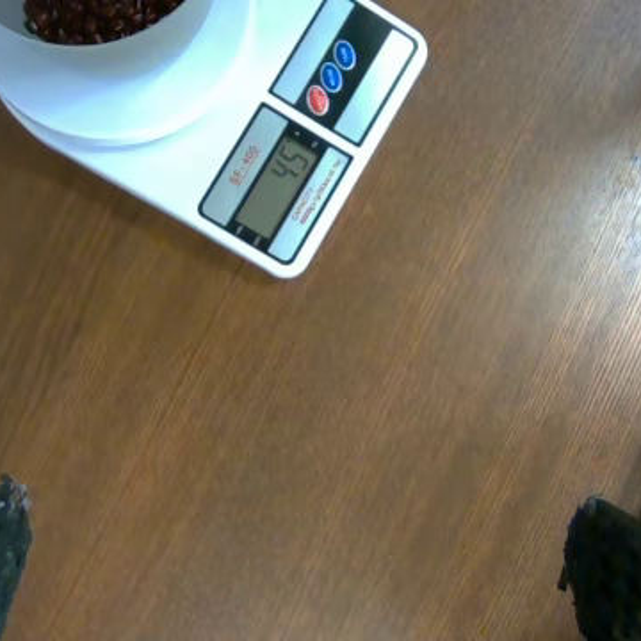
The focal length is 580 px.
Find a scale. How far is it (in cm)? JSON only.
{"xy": [225, 113], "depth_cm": 29.7}
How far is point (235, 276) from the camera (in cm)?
31.2
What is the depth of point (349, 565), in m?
0.297
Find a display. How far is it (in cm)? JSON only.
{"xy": [292, 162], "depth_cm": 30.0}
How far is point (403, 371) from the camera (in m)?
0.307
